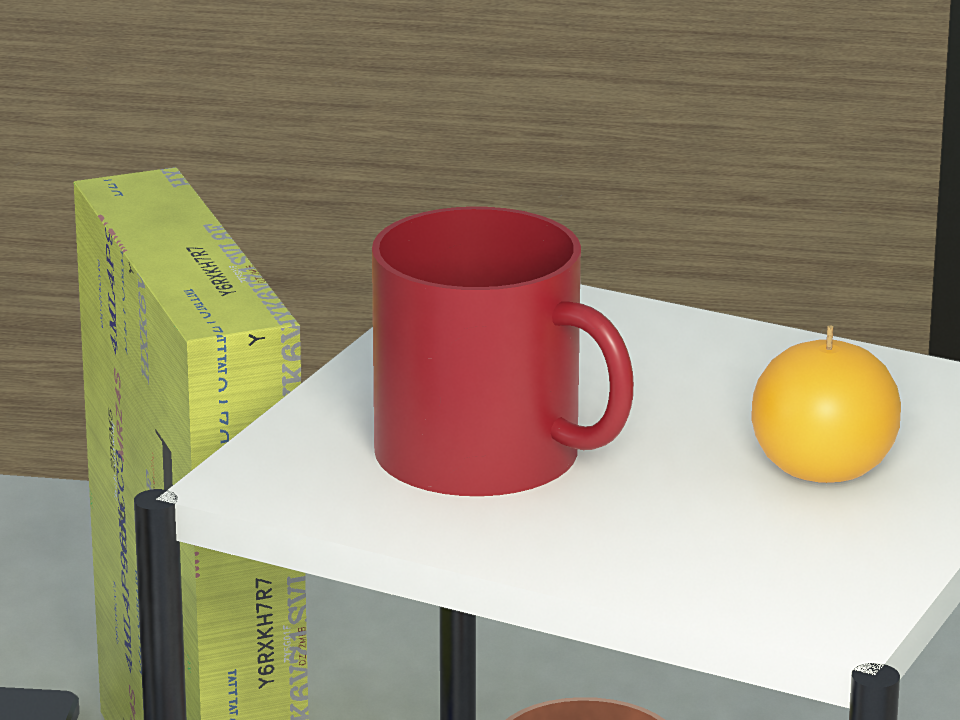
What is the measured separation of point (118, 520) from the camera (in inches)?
69.93

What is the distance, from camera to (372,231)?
4482 mm

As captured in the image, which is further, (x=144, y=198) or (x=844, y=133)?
(x=844, y=133)

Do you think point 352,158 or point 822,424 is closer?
point 822,424

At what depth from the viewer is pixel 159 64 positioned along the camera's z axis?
502.1cm

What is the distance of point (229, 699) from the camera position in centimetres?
167.3

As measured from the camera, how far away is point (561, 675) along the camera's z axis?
1.93 meters

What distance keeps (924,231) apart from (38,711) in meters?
2.76

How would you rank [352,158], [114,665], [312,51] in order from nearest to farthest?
[114,665] < [352,158] < [312,51]

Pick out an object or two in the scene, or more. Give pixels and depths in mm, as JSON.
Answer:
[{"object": "box", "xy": [164, 413], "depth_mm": 1648}]

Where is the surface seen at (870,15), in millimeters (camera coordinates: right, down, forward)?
(576, -508, 5212)

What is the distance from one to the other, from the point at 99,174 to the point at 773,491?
3248 millimetres

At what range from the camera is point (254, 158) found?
15.429 ft

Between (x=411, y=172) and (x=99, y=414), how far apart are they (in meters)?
2.89

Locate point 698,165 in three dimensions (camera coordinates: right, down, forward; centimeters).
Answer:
(29.0, -25.8, 468.4)

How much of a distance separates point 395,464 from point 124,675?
383 mm

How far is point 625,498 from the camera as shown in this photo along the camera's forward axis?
4.827ft

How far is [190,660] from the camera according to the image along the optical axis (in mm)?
1674
